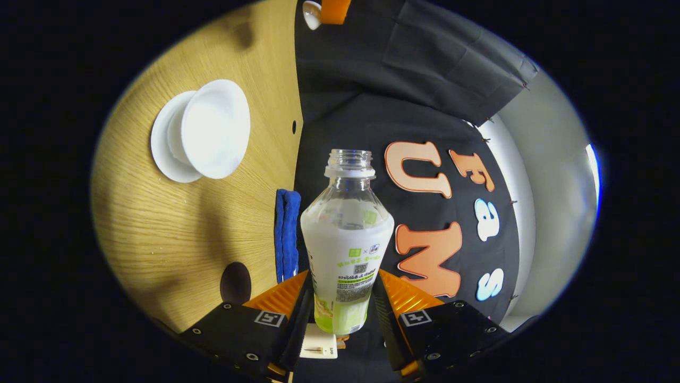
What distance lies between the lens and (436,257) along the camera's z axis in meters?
0.560

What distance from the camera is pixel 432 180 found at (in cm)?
71.6

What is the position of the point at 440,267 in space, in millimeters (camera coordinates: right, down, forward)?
(394, 324, 544)

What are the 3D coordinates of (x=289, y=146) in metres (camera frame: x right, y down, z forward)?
(-0.183, -0.201, 0.570)

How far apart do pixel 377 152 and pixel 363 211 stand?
696mm

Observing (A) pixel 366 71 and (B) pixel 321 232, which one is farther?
(A) pixel 366 71

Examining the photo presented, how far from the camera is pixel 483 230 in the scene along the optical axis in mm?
654

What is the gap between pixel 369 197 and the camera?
95 mm

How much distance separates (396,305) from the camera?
76 mm

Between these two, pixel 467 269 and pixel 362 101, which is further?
pixel 362 101

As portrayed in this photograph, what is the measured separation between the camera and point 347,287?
0.096 meters

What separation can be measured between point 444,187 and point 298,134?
72.7 cm

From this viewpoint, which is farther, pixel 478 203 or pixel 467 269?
pixel 478 203

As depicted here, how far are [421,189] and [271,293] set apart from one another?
0.720m

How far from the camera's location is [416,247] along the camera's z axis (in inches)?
22.42

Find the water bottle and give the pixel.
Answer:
[346, 239]

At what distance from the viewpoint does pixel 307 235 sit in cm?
9.1

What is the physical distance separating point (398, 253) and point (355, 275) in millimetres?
536
